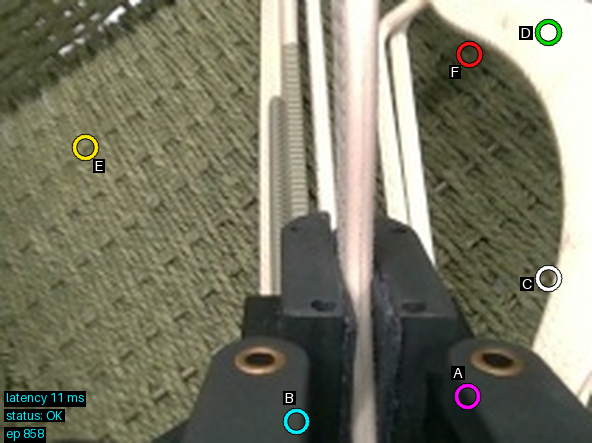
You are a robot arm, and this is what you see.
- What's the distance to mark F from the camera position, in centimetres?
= 25.1
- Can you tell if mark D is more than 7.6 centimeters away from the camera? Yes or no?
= yes
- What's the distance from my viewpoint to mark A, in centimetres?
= 6.7
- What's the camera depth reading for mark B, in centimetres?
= 6.3
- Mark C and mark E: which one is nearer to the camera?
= mark C
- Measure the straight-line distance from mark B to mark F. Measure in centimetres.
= 21.9
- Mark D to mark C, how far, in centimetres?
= 8.2
